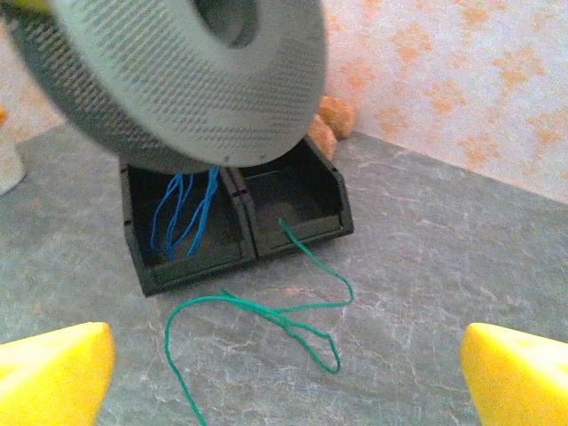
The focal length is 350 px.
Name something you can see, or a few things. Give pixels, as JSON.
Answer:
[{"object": "green cable", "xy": [280, 319]}]

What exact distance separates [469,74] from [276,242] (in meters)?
0.358

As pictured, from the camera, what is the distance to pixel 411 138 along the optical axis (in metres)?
0.578

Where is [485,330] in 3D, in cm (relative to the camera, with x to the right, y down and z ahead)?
(4.9, 3.0, 8.5)

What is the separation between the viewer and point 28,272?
0.397 metres

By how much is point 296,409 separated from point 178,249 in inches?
8.74

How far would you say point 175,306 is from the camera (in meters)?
0.370

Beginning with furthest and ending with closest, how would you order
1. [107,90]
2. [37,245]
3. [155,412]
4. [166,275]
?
[37,245] > [166,275] > [155,412] > [107,90]

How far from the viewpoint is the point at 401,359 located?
0.332 m

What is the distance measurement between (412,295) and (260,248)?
0.176m

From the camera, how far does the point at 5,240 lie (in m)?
0.431

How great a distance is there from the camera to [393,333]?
35.1 cm

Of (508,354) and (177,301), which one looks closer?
(508,354)

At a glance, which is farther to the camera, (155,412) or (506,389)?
(155,412)

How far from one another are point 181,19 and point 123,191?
25.4cm

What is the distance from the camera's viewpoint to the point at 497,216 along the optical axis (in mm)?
475

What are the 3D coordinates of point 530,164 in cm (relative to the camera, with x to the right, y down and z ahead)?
(35.2, -6.6, 49.8)

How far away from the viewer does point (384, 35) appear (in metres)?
0.510
